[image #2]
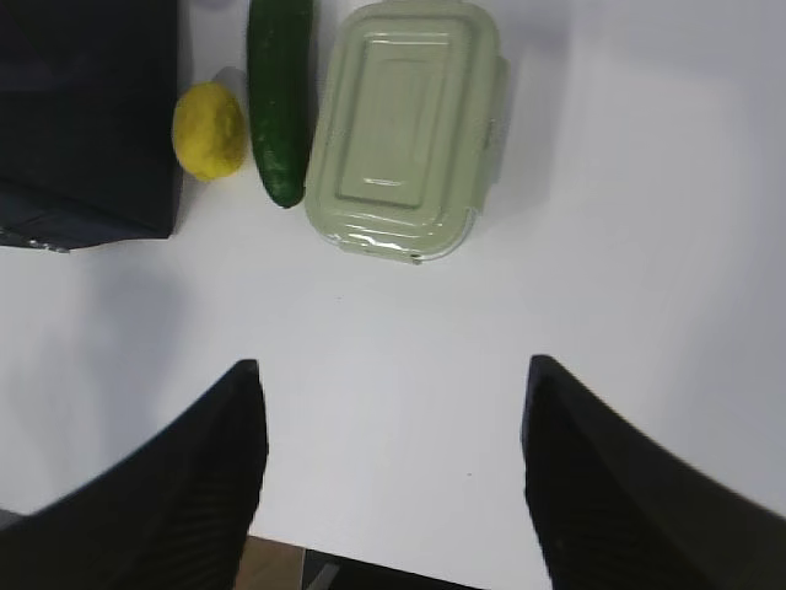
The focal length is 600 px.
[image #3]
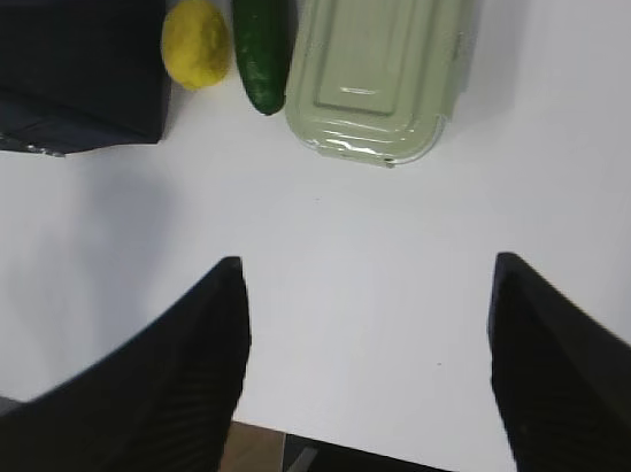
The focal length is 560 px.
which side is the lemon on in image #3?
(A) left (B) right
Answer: A
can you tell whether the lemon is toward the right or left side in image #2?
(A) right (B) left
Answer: B
